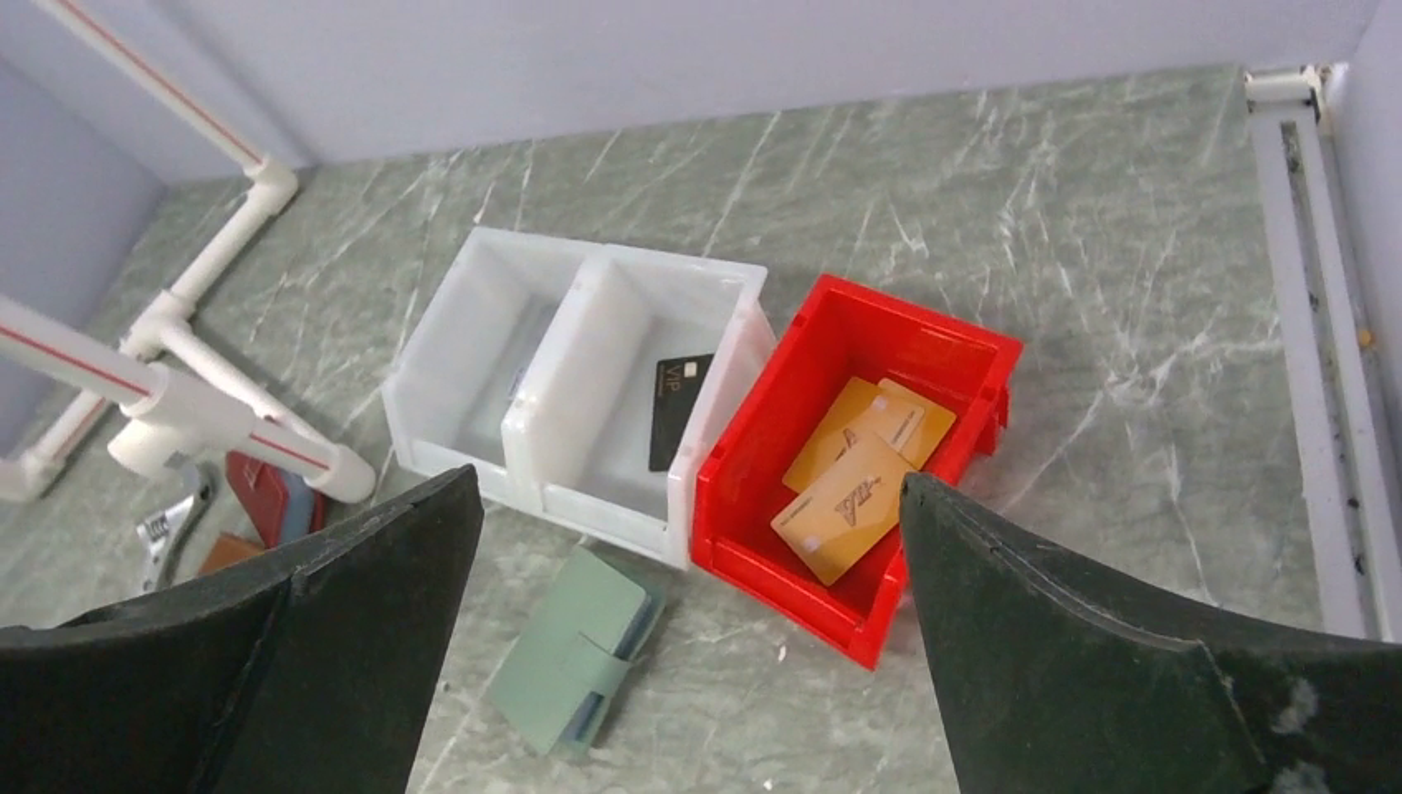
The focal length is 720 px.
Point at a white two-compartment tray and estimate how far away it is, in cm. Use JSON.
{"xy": [579, 356], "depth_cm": 46.9}
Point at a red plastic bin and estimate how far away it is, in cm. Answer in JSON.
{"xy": [761, 530], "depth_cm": 44.5}
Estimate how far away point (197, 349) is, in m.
0.68
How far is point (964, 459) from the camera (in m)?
0.35
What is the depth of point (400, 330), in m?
0.63
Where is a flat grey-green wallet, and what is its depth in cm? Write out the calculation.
Position in the image: (579, 654)
Edges: (526, 742), (621, 564)
Size in the image = √((621 − 526)² + (742 − 564)²) = 202 px
Real size ≈ 11.0 cm
Distance = focal length × real size ÷ size in the image = 720 × 11.0 ÷ 202 = 39.2 cm
